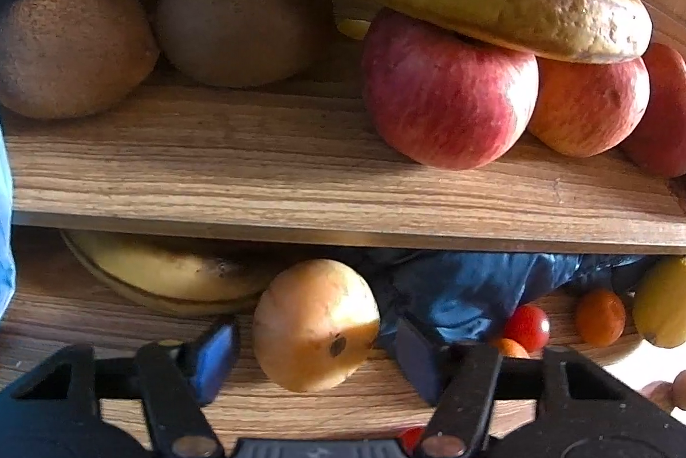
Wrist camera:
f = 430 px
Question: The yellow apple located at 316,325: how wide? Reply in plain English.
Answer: The yellow apple located at 316,325: about 4.9 centimetres.

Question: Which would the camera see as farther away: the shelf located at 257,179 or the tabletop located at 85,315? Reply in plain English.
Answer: The tabletop is further.

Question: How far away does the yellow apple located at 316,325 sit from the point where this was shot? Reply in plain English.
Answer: Estimated at 14.0 centimetres.

